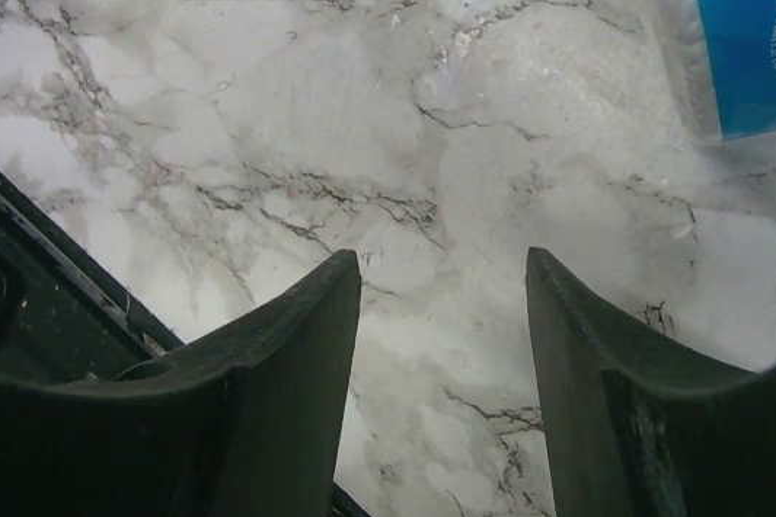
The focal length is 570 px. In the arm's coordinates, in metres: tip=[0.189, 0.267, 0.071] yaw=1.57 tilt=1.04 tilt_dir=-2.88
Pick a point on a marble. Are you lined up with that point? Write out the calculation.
Marble: pixel (283, 50)
Going straight down, the gripper lands at: (514, 260)
Offset right in the image ≈ -0.102 m
Offset up in the image ≈ 0.093 m
Image right, in the arm's axes = (cos(yaw), sin(yaw)) = (cos(1.57), sin(1.57)) = (0.001, 1.000)
Image up, in the arm's axes = (-sin(yaw), cos(yaw)) = (-1.000, 0.001)
Move = offset right * image right + offset up * image up = -0.102 * (0.001, 1.000) + 0.093 * (-1.000, 0.001) = (-0.093, -0.102) m
New position = tip + move = (0.189, 0.267) + (-0.093, -0.102) = (0.096, 0.165) m
Length of the move = sqrt((-0.093)^2 + (-0.102)^2) = 0.138 m
Lined up (within 0.02 m)? 0.138 >= 0.02, so no
